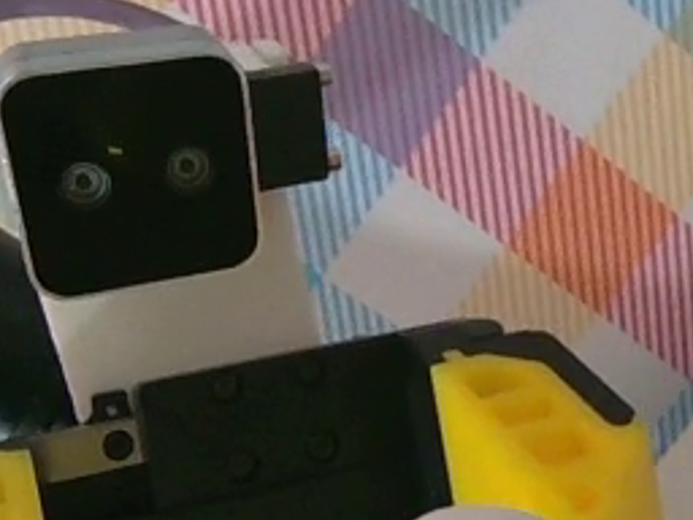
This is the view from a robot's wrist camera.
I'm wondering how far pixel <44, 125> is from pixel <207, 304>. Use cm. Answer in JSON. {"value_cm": 4.9}
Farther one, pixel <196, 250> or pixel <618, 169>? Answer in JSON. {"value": "pixel <618, 169>"}
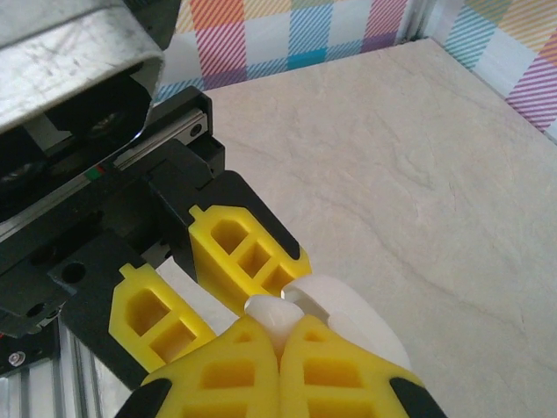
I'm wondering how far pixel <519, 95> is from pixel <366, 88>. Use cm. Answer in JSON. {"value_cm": 25.6}
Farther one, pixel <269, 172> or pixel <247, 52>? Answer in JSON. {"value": "pixel <247, 52>"}
